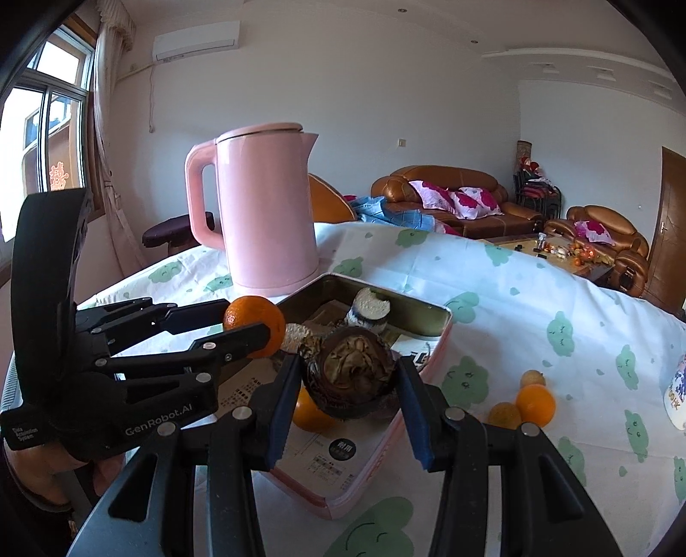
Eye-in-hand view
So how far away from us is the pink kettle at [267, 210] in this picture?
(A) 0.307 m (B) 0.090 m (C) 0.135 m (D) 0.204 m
A

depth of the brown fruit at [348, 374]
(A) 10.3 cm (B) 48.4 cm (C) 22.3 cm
A

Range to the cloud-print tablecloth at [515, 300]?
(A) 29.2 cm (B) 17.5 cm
A

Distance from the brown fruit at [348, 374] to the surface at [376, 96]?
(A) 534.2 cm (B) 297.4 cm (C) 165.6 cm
B

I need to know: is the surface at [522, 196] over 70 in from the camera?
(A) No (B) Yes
B

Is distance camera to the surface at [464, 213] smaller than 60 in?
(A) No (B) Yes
A

